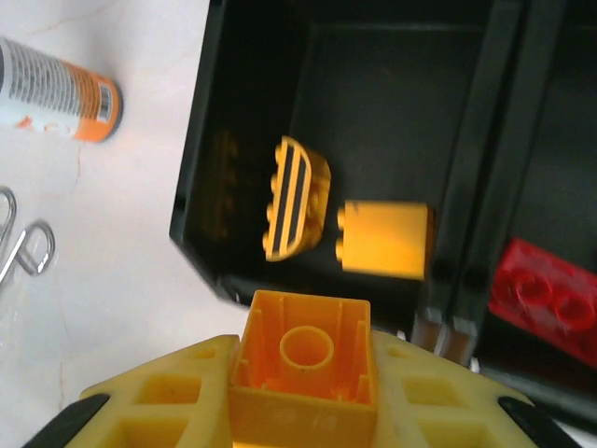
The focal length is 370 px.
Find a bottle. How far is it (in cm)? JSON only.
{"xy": [61, 92], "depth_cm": 24.4}
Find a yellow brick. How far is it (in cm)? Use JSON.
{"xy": [305, 317], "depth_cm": 9.2}
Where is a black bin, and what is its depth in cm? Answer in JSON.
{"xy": [372, 55], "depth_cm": 20.4}
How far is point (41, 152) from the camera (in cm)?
33.5
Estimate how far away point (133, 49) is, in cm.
28.4
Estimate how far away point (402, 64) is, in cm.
19.7
